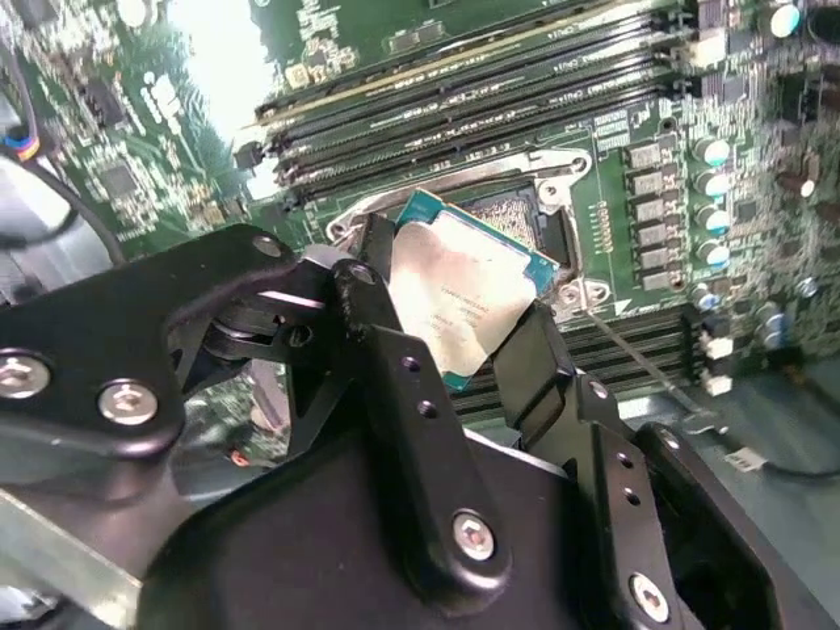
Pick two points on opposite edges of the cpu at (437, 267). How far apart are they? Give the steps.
Actual size: about 4.5 cm
Edge pixels: (396, 230), (510, 332)
Size in pixels = sqrt((510 - 396)^2 + (332 - 230)^2) = 153 px
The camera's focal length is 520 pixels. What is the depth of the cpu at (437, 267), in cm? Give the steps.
Distance = focal length * actual size / size in pixels = 520 * 4.5 / 153 = 15.3 cm
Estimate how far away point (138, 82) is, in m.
0.18
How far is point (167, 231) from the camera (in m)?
0.21
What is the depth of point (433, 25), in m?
0.17
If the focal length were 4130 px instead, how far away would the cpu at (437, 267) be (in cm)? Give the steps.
Distance = focal length * actual size / size in pixels = 4130 * 4.5 / 153 = 121.5 cm
